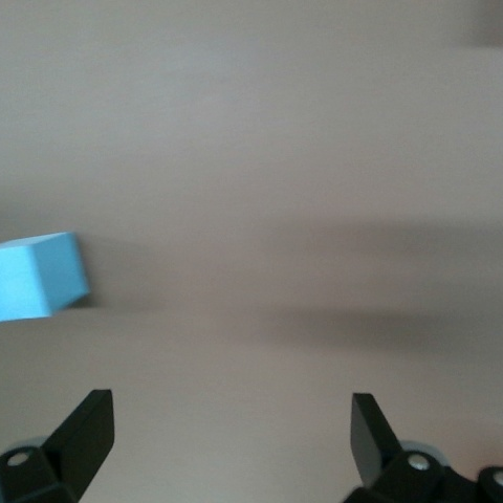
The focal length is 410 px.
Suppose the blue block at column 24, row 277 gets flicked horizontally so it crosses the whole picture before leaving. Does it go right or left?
right

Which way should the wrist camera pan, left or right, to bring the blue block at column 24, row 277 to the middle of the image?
left

